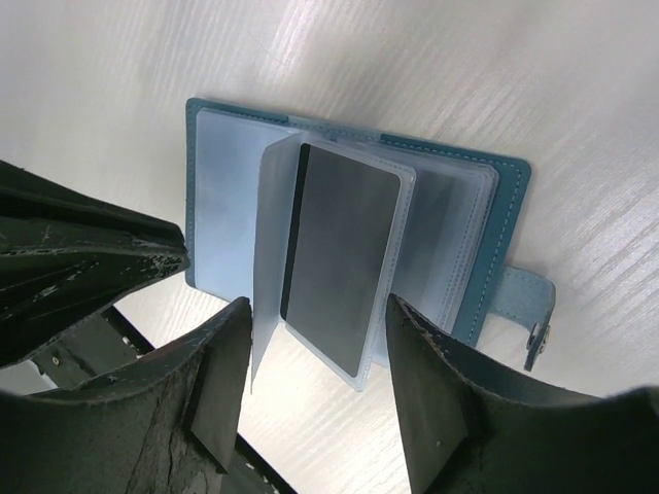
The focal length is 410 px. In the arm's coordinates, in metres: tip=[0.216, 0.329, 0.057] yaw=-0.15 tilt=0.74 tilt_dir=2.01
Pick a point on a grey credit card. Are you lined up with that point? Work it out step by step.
Grey credit card: pixel (345, 252)
Spot straight below the gripper: (340, 289)
Error right in the picture: about 0.002 m
Error up in the picture: about 0.016 m
Picture right, in the arm's axes = (cos(yaw), sin(yaw)) = (cos(-0.15), sin(-0.15)) = (0.989, -0.149)
Picture up, in the arm's axes = (-sin(yaw), cos(yaw)) = (0.149, 0.989)
Move = error right * picture right + error up * picture up = 0.002 * (0.989, -0.149) + 0.016 * (0.149, 0.989) = (0.004, 0.016) m
New position = tip + move = (0.216, 0.329) + (0.004, 0.016) = (0.220, 0.345) m
Distance to move = sqrt(0.004^2 + 0.016^2) = 0.016 m
Lined up (within 0.02 m)? 0.016 < 0.02, so yes
